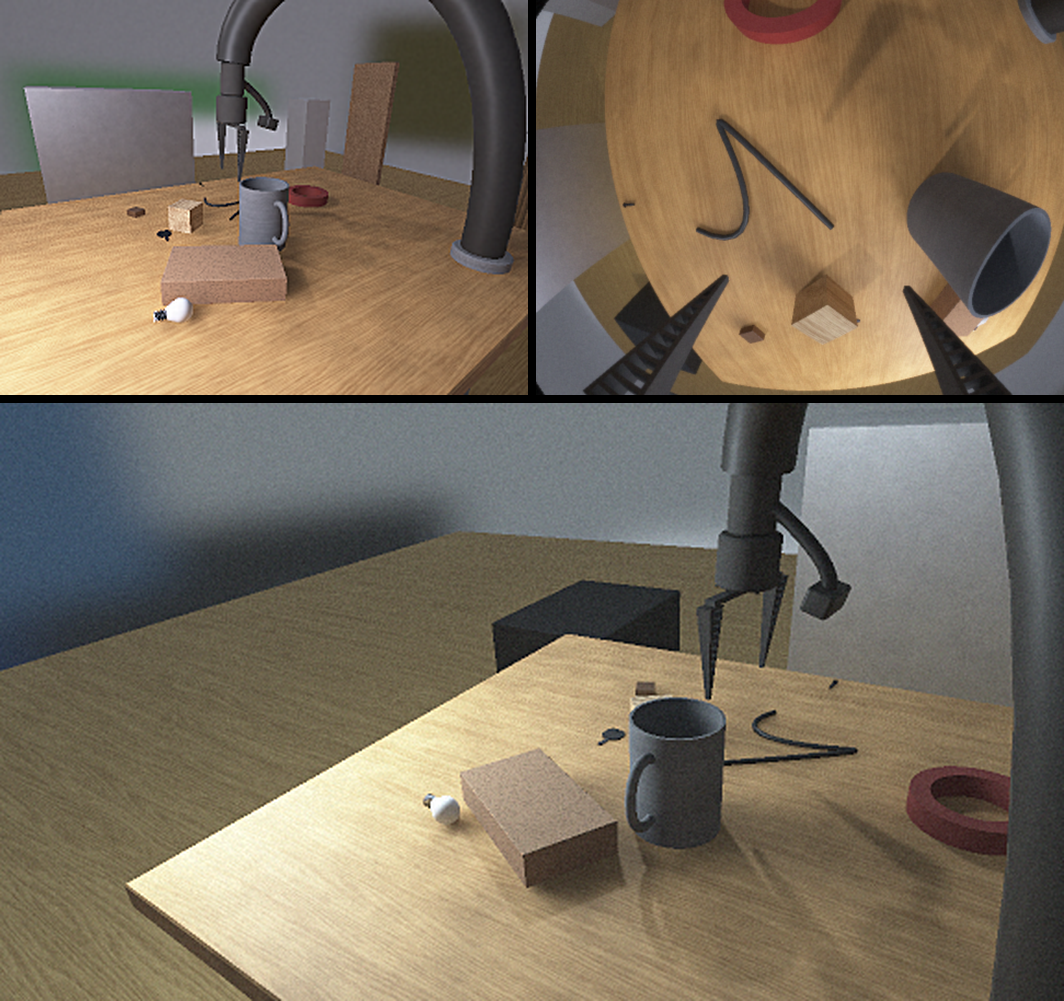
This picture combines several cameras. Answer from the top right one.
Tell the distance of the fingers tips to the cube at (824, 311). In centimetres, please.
9 centimetres

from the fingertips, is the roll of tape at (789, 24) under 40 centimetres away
Yes

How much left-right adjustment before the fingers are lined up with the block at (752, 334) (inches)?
Left by 4 inches

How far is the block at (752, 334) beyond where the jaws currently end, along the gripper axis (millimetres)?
89 millimetres

